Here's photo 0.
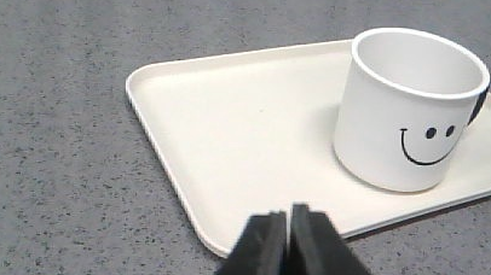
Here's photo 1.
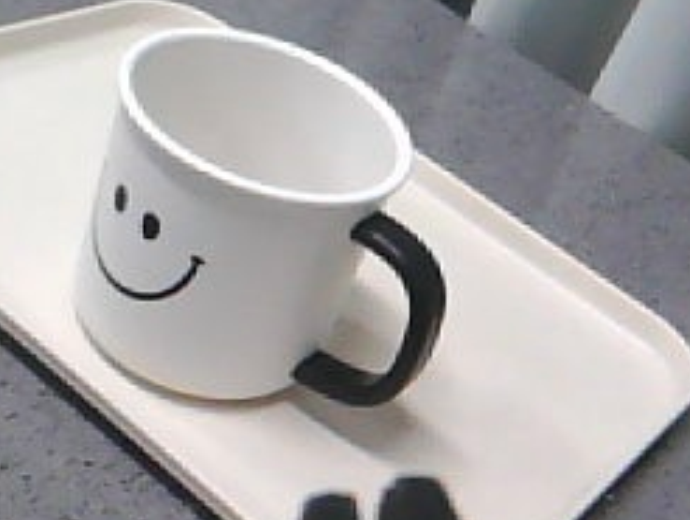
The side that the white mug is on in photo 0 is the right.
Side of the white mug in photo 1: left.
